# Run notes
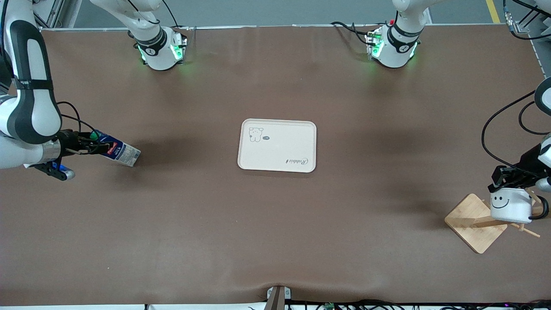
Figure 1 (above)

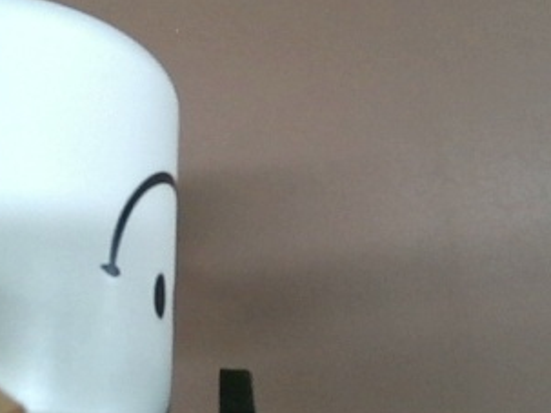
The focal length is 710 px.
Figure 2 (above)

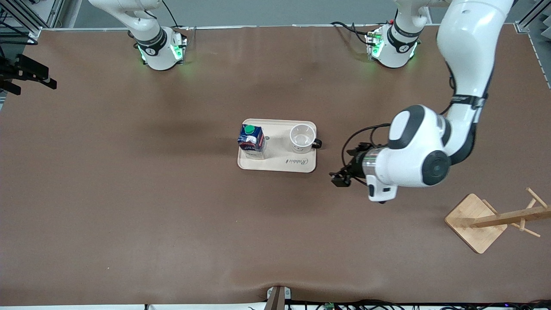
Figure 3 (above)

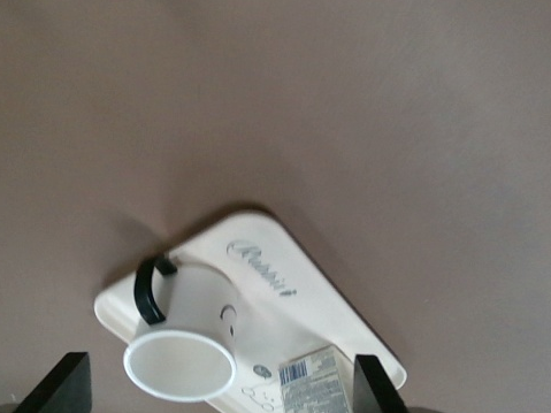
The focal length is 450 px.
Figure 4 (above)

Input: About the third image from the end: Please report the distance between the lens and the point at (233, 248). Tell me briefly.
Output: Roughly 17.0 in from the viewpoint.
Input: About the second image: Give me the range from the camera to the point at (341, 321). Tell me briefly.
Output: 17.4 in or so.
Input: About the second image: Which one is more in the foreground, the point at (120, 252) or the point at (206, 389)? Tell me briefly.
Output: That's the point at (120, 252).
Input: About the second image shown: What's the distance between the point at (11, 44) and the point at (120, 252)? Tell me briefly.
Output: Looks like 1.6 in.
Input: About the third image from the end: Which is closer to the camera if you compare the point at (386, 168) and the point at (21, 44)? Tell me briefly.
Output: It's the point at (21, 44).
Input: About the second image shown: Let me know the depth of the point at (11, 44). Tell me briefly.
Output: 4.7 in.
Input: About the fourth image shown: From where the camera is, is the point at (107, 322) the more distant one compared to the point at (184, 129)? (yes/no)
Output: Yes.
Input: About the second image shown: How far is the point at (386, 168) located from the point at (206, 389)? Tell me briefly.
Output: Approximately 7.0 in.
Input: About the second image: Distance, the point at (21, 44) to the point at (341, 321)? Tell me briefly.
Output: Just about 13.7 in.
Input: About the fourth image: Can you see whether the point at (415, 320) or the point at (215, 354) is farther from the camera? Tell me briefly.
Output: the point at (415, 320)
